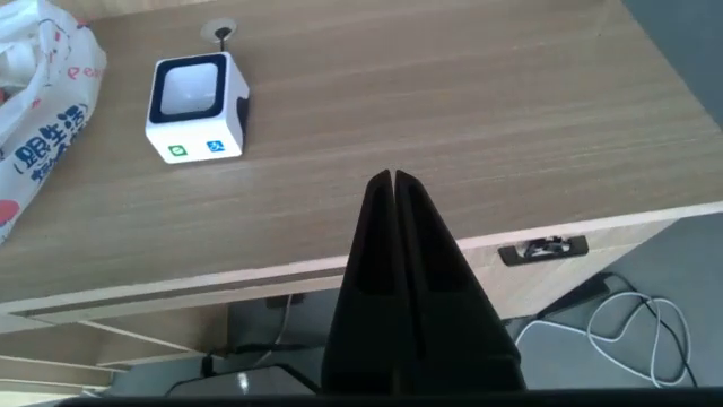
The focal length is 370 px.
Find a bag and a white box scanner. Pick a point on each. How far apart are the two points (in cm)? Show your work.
Bag: pixel (49, 44), depth ≈ 43.4 cm
White box scanner: pixel (199, 94), depth ≈ 40.0 cm
Difference in the image plane ≈ 20.7 cm
Depth difference = 43.4 - 40.0 = 3.4 cm
Total distance = √(difference in the image plane² + depth difference²) = √(20.7² + 3.4²) = 21.0 cm
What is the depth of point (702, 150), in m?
0.380
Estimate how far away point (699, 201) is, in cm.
35.3
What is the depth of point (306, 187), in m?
0.388
